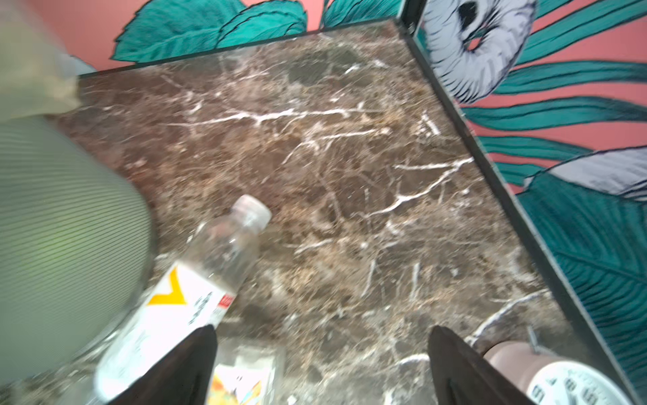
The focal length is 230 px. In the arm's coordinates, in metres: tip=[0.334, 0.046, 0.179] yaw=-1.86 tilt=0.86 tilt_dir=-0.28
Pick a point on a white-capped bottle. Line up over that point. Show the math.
White-capped bottle: pixel (194, 293)
Going straight down, the gripper lands at: (319, 321)
Error right in the image ~ -0.108 m
Error up in the image ~ 0.024 m
Image right, in the arm's axes = (cos(yaw), sin(yaw)) = (cos(-1.86), sin(-1.86)) = (-0.285, -0.958)
Image up, in the arm's axes = (-sin(yaw), cos(yaw)) = (0.958, -0.285)
Move = error right * image right + error up * image up = -0.108 * (-0.285, -0.958) + 0.024 * (0.958, -0.285) = (0.054, 0.097) m
Goal = tip + move = (0.334, 0.046) + (0.054, 0.097) = (0.388, 0.143) m
Length of the move = sqrt(0.054**2 + 0.097**2) = 0.111 m
Lined up to begin with (within 0.02 m)? 0.111 >= 0.02, so no
